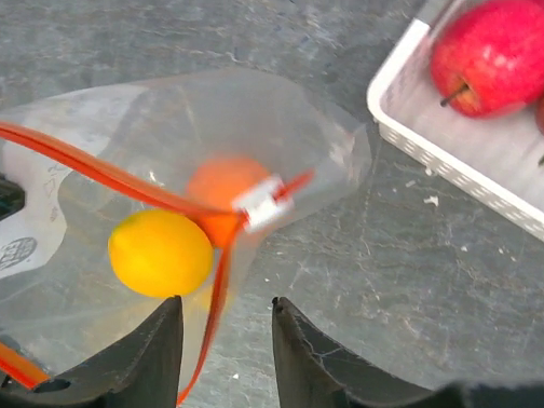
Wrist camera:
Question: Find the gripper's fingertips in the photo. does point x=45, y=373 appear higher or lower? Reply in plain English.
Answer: Point x=45, y=373 is lower in the photo.

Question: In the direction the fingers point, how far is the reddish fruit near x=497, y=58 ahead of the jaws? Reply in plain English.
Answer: 7.2 inches forward.

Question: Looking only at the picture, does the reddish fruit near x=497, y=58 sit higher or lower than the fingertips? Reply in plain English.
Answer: In the picture, the reddish fruit near x=497, y=58 appears higher than the fingertips.

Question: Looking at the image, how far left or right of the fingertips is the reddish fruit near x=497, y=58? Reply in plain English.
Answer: It comes to 6.8 inches right.

